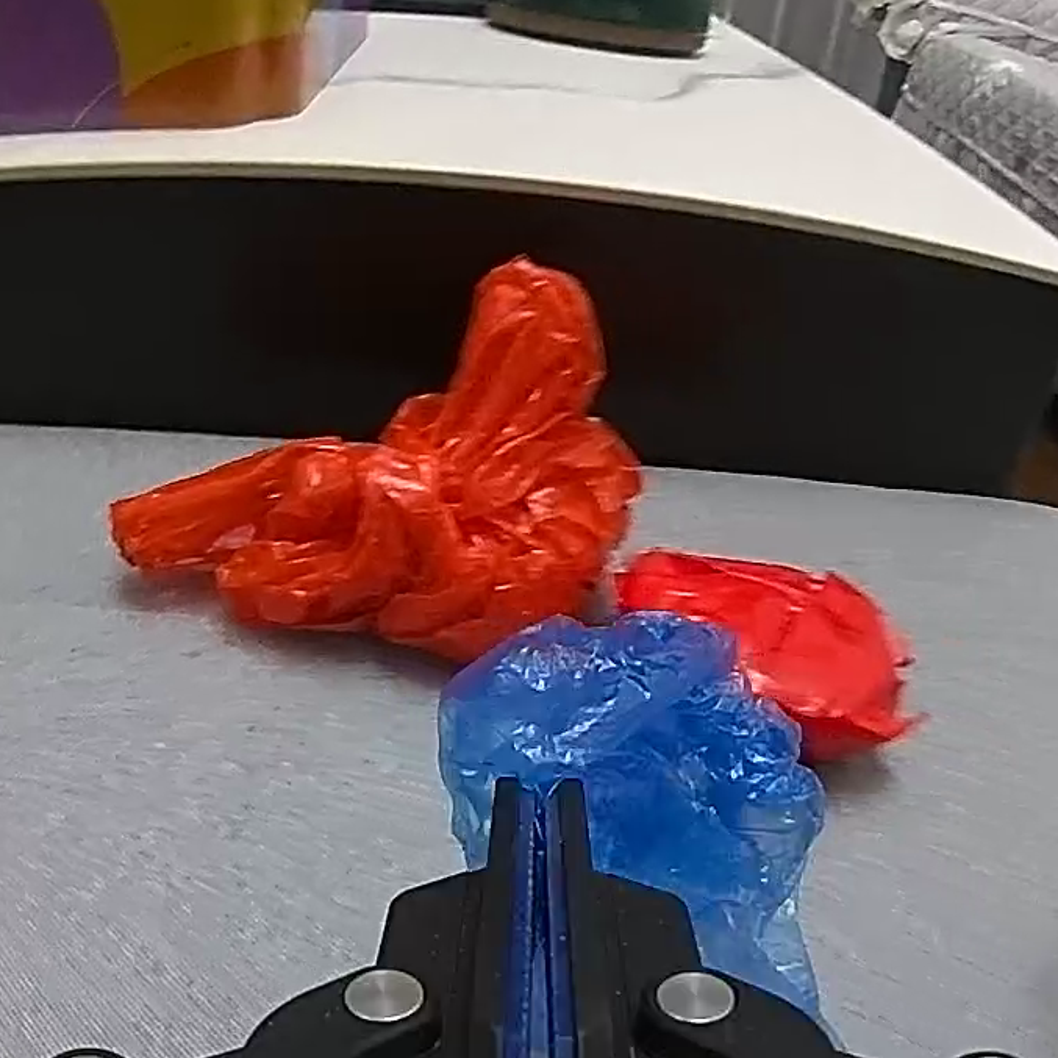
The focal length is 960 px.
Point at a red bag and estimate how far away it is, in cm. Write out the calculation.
Pixel: (822, 650)
Edges: (682, 553), (905, 730)
Apparent size = √((905 - 682)² + (730 - 553)²) = 285 px
Real size ≈ 7.6 cm
Depth = focal length × real size / apparent size = 960 × 7.6 / 285 = 25.6 cm
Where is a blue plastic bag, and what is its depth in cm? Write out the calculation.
Pixel: (700, 799)
Edges: (450, 681), (811, 842)
Apparent size = √((811 - 450)² + (842 - 681)²) = 395 px
Real size ≈ 5.9 cm
Depth = focal length × real size / apparent size = 960 × 5.9 / 395 = 14.3 cm
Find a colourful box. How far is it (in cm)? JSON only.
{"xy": [41, 22], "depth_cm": 25.3}
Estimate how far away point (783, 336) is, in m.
0.308
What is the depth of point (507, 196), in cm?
27.4
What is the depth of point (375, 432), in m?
0.321
